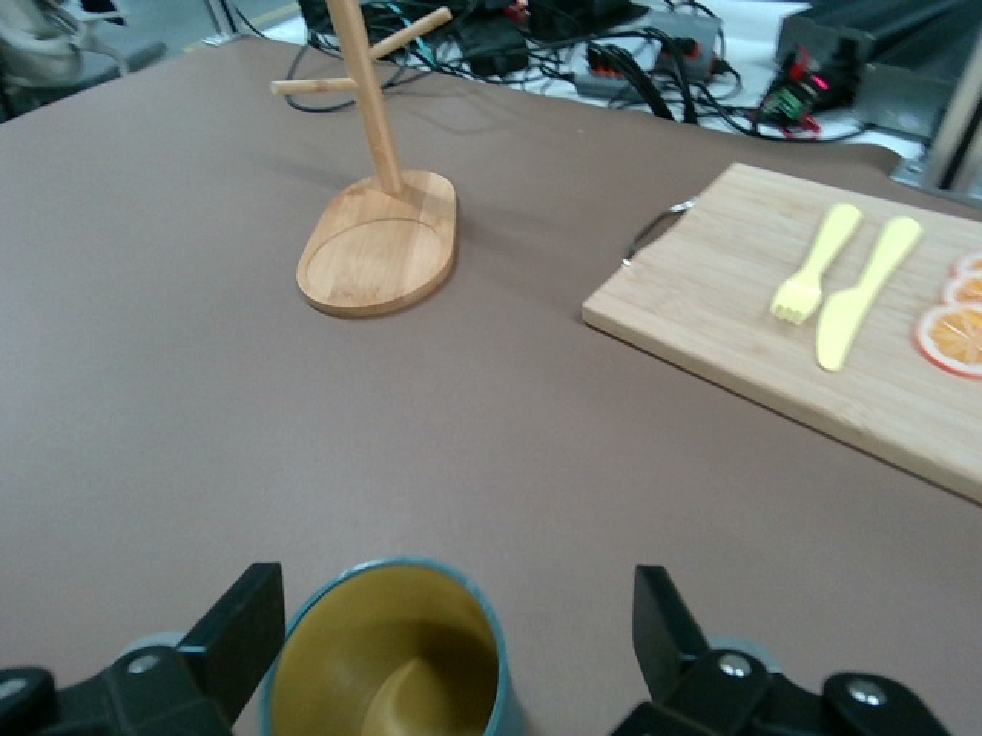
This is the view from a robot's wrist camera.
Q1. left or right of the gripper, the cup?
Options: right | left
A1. left

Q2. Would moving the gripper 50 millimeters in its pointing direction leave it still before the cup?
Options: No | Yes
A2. Yes

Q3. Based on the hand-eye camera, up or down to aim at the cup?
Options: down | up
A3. down

